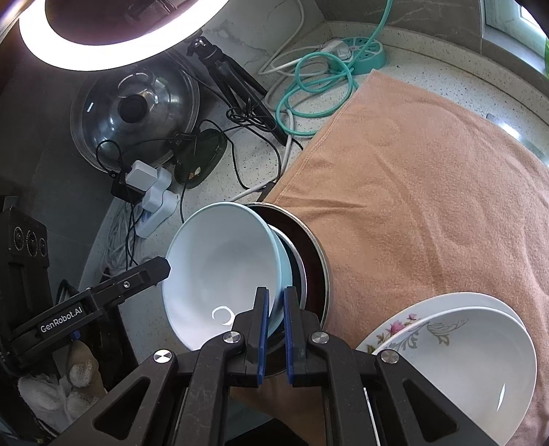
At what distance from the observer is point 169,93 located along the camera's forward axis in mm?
411

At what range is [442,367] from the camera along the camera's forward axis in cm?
11.3

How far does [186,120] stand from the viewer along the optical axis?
453mm

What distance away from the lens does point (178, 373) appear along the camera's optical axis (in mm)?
60

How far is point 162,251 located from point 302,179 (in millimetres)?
304

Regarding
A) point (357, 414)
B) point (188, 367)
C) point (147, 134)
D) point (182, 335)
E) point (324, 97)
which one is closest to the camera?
point (357, 414)

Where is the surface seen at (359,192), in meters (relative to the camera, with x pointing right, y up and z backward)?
(0.086, 0.032, -0.218)

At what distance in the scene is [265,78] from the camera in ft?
1.244

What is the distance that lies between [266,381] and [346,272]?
0.146 m

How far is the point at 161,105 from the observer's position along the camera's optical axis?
0.406m

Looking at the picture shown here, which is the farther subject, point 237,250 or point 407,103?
point 407,103

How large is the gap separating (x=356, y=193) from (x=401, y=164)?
0.060 metres

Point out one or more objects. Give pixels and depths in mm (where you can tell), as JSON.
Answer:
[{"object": "coiled teal cord", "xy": [310, 88]}, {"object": "peach towel", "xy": [438, 186], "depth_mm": 179}, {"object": "glowing ring light", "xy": [128, 37]}, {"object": "pot", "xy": [310, 270], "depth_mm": 146}]

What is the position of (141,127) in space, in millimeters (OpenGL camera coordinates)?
(-284, 209, -391)

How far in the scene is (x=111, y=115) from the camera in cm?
34.7

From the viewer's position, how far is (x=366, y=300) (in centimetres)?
18.3

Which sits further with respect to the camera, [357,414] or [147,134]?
[147,134]

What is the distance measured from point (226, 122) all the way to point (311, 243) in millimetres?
382
